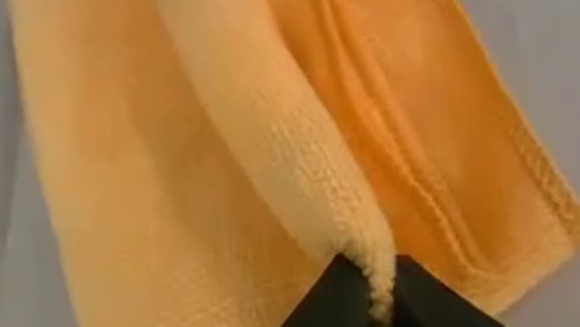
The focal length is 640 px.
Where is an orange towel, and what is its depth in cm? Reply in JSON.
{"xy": [277, 125], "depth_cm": 12.7}
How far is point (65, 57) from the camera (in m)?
0.162
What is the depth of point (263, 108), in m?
0.130
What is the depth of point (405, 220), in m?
0.141
